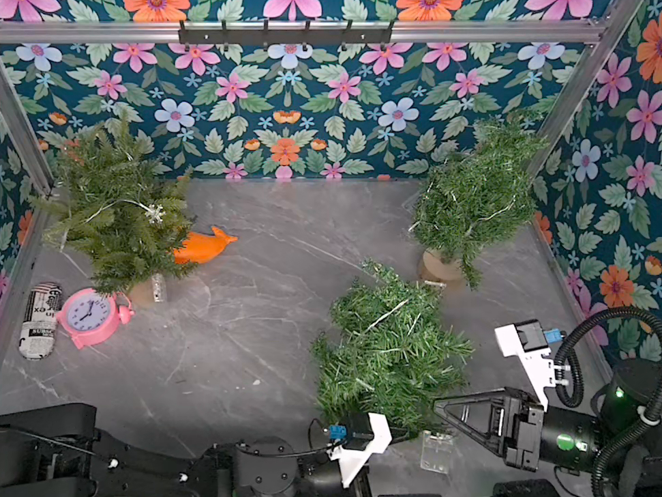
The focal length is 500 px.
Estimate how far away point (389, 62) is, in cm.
102.4
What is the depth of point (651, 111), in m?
0.866
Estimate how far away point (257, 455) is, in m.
0.536
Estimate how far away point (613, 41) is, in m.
0.947
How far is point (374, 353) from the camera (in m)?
0.619
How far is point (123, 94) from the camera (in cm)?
107.7
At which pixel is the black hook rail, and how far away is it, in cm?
(186, 36), 93.4 cm
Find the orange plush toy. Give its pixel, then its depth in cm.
(198, 247), 106.0 cm
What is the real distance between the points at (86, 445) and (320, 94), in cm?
83.9
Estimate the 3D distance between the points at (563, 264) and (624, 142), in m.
0.310
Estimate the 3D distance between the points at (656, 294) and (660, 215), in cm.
13.7
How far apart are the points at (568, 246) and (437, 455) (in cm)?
58.1
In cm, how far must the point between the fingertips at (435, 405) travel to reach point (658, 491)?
19.9
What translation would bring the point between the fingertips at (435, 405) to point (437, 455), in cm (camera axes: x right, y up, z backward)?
10.0, -18.0, -27.2
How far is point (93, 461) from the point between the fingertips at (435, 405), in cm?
36.6
